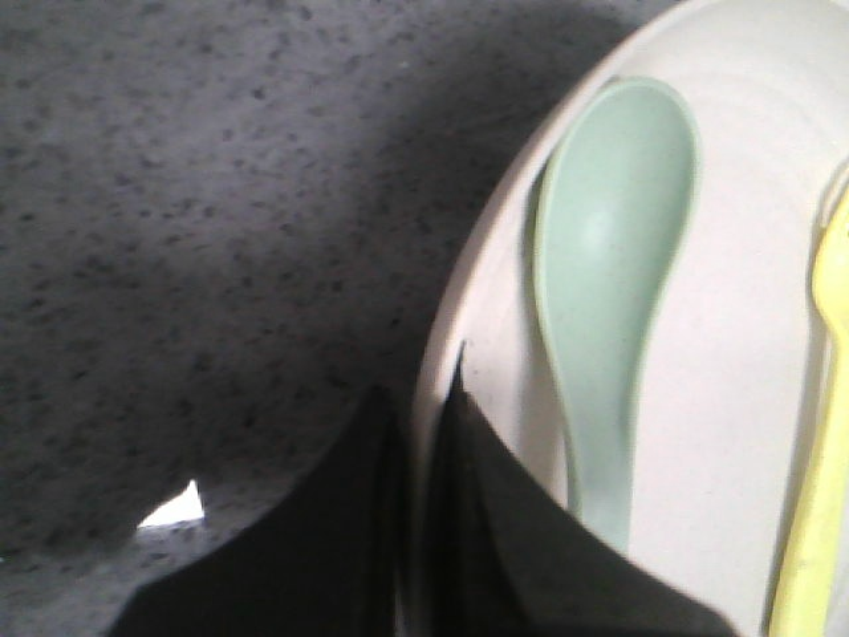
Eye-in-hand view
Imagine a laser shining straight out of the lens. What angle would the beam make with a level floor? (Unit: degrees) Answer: Around 57°.
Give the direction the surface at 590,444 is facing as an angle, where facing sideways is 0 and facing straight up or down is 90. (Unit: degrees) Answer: Around 83°.
